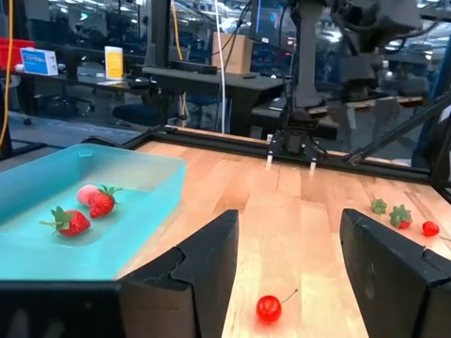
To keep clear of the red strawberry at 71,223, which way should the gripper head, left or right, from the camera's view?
right
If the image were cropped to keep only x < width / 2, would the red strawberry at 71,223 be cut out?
no
